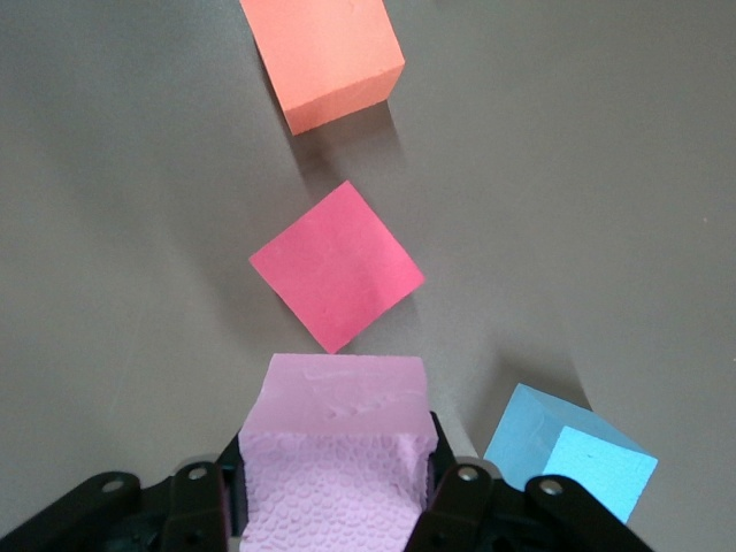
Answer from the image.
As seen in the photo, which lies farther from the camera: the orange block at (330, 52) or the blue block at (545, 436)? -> the blue block
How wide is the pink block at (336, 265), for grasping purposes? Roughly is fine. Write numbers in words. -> two inches
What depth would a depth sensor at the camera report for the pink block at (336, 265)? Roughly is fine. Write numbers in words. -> eight inches
